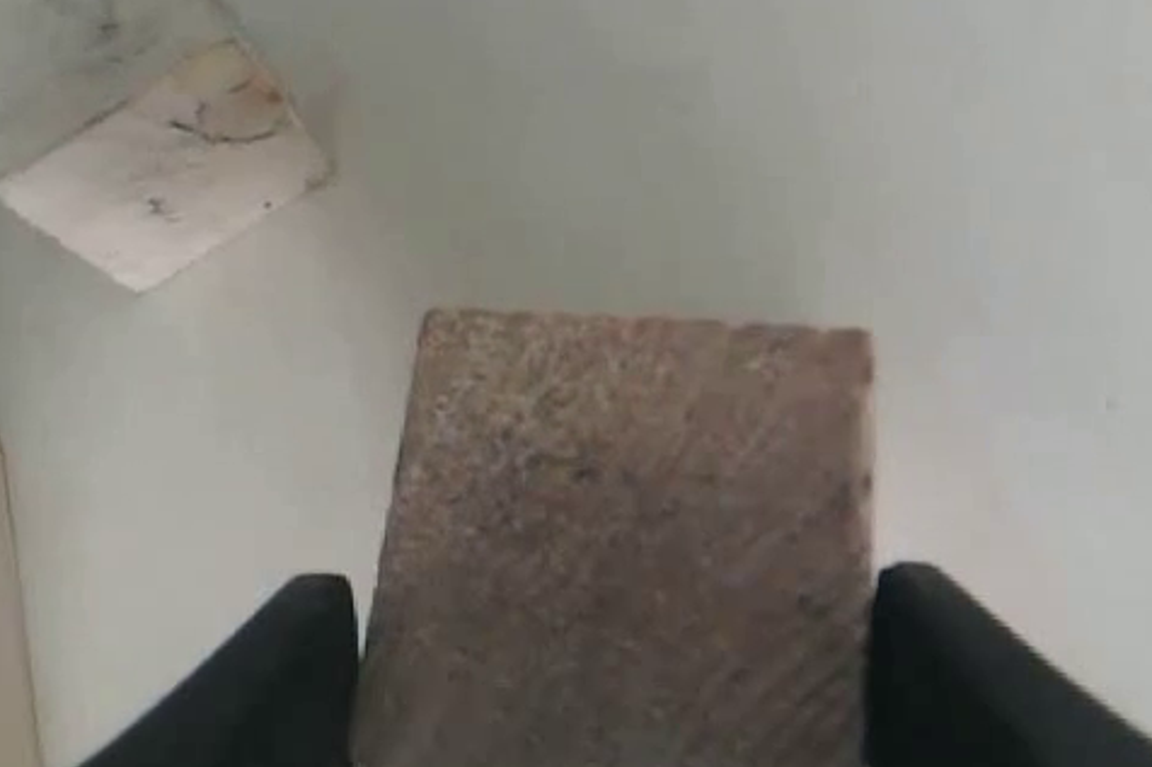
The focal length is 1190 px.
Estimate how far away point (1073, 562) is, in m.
0.16
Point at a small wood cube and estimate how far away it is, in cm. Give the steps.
Location: (628, 579)
Opposite edges: (383, 557), (871, 586)
Span in the image = sqrt((871 - 383)^2 + (586 - 557)^2) = 489 px
Actual span ≈ 4.5 cm
Distance from the camera = focal length * actual span / span in the image = 1190 * 4.5 / 489 = 11.0 cm
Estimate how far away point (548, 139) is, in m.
0.20
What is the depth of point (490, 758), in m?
0.08
